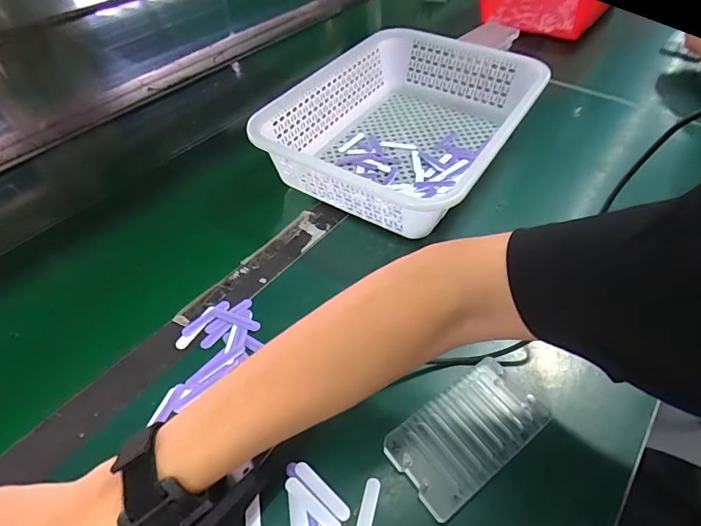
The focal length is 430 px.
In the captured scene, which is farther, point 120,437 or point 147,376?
point 147,376

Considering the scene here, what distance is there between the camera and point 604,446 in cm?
33.8

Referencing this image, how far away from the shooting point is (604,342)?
257mm

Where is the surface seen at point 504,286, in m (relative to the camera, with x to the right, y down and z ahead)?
(0.089, 0.013, 0.247)

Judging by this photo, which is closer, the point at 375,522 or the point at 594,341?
the point at 594,341

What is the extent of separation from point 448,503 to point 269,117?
1.455ft

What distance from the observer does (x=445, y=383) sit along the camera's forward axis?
0.37 metres

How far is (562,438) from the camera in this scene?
0.34m

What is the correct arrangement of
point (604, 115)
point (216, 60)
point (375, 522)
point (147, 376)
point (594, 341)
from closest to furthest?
point (594, 341), point (375, 522), point (147, 376), point (604, 115), point (216, 60)

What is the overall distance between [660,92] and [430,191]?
558mm

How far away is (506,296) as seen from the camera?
0.811ft

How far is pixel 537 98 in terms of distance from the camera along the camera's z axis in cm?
55.2

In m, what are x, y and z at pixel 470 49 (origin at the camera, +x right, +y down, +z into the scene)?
(0.187, -0.331, 0.666)

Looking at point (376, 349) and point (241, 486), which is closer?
point (376, 349)

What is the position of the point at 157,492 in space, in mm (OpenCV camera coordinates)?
(-104, 123, 230)

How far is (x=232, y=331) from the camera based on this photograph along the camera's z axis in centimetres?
41.0

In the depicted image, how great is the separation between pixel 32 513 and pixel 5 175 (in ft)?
1.75

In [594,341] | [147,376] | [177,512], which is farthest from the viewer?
[147,376]

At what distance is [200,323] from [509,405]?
0.948 ft

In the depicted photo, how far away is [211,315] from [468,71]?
0.54 metres

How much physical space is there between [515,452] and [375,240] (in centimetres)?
25.7

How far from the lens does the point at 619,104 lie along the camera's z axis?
743 mm

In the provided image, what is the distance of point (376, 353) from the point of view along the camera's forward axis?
247 mm
